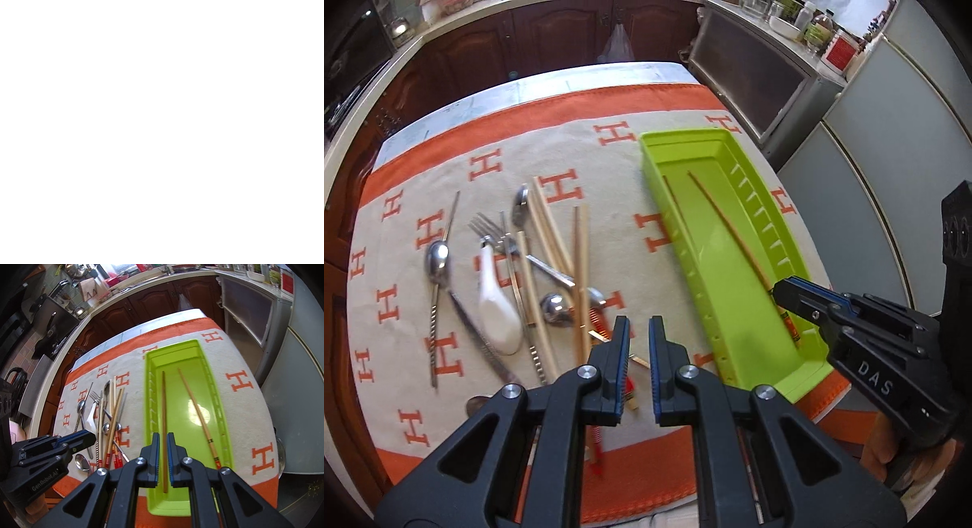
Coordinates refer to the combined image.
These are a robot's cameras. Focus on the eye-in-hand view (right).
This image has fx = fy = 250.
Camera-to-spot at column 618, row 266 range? about 0.237 metres
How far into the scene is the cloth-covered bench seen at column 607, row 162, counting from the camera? about 0.280 metres
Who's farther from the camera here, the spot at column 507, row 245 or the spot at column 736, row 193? the spot at column 736, row 193
